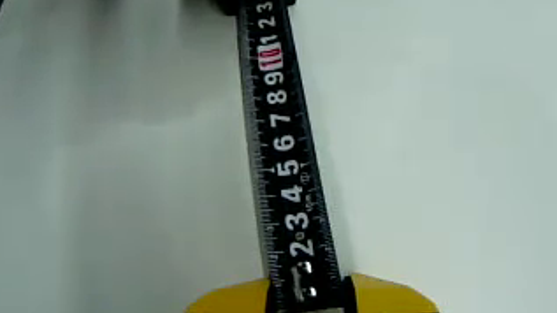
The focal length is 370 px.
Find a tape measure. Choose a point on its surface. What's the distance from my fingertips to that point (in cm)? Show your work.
Where the fingertips would meet: at (325, 274), depth ≈ 12.5 cm
Tape measure: at (296, 232), depth ≈ 11.9 cm
Ahead = object depth − fingertip depth = 11.9 − 12.5 = -0.6 cm
Right of the fingertips ≈ -1.0 cm
Down from the fingertips ≈ -1.9 cm
Straight-line distance = √(ahead² + right² + down²) = √((-0.6)² + (-1.0)² + (-1.9)²) = 2.2 cm
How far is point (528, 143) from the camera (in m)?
0.14
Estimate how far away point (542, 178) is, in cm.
13.6
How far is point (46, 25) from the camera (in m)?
0.19
